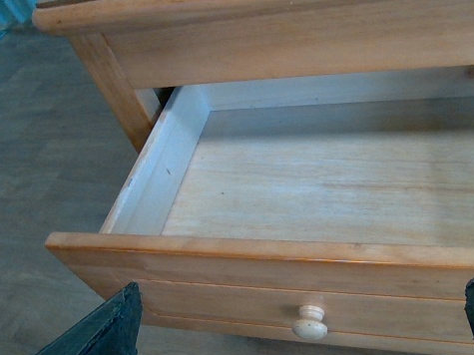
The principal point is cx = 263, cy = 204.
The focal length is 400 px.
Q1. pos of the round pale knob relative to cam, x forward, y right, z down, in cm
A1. 27.5, 3.1, 8.4

